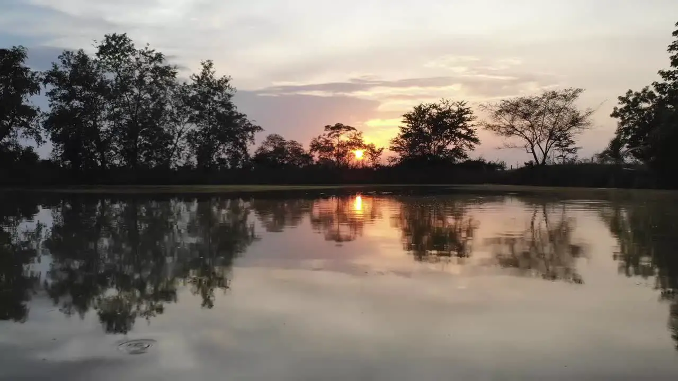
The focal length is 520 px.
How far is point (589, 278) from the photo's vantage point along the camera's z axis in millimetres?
5273

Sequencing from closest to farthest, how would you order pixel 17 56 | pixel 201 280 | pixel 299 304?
pixel 299 304 < pixel 201 280 < pixel 17 56

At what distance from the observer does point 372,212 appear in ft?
43.8

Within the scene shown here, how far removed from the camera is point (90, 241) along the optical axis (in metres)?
7.83

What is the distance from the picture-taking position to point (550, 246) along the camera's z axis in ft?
24.1

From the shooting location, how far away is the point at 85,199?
19031 millimetres

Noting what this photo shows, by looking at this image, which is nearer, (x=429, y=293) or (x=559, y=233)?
(x=429, y=293)

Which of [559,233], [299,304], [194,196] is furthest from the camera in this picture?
[194,196]

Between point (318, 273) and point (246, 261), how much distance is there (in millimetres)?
1125

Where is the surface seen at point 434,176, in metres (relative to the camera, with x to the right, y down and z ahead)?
(7.95, -1.17, 43.53)

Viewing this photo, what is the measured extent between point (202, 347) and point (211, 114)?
126ft

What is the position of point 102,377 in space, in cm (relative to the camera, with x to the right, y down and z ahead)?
(-129, 102, 283)

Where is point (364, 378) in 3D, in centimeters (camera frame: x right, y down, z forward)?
(14, 102, 282)

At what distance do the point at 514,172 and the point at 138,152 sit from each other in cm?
2894

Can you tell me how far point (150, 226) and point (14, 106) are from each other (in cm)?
2980

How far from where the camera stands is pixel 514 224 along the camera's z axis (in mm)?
10281

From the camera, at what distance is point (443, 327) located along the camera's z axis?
3664 millimetres

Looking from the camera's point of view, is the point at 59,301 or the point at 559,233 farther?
the point at 559,233

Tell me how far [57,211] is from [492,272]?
12.0 m

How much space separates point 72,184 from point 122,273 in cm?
3513

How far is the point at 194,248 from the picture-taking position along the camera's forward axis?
715 cm

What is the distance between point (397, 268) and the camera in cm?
578

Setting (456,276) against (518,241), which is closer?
(456,276)
